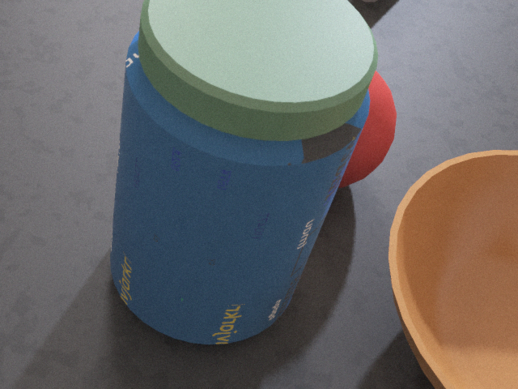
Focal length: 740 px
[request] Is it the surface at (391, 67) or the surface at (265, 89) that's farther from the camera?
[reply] Farther: the surface at (391, 67)
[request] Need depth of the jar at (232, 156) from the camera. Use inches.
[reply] Around 8.3 in.
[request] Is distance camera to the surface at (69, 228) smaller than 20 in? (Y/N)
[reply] Y
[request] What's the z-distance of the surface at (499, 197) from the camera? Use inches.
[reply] Looks like 13.5 in.
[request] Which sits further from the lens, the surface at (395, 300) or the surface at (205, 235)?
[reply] The farther one is the surface at (395, 300).
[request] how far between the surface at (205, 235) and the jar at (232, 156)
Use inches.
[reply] Close to 1.5 in.
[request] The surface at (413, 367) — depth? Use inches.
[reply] I'd say 12.0 in.
